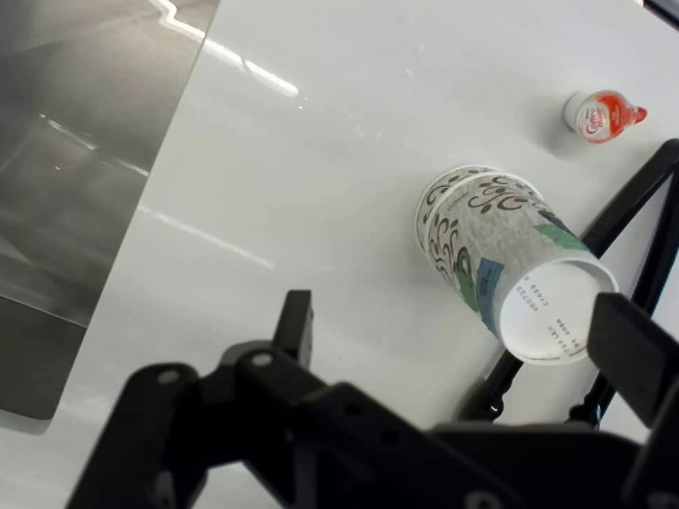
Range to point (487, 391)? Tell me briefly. Maybe 423 millimetres.
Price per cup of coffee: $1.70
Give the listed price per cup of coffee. $1.70
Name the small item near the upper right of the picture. A coffee creamer pod
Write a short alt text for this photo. A robot gripper reaches toward nested, swirl-patterned paper cups on a white surface, with a small creamer pod nearby.
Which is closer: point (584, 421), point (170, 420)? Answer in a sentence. Point (170, 420) is nearer the lens.
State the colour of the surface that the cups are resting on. The surface is white.
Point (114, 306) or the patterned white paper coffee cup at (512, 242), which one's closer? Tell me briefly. The patterned white paper coffee cup at (512, 242), it seems.
